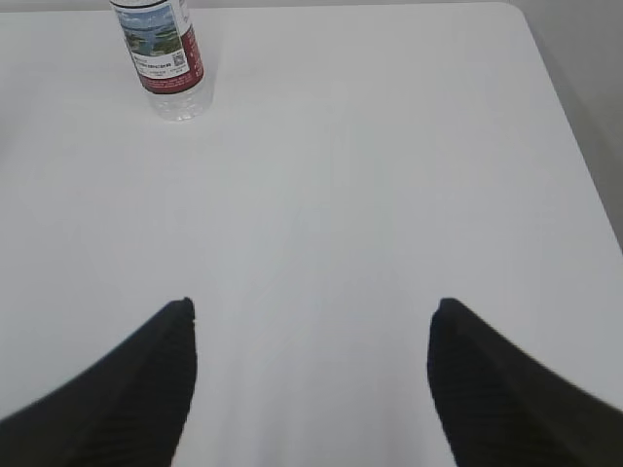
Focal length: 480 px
How far must you still advance to be level with the bottle? Tell me briefly.
=> The bottle: 34.0 centimeters.
how much to move the arm left or right and up or down so it lines up with the bottle
Tell me briefly.
=> 12.1 centimeters to the left and 5.0 centimeters up should do it.
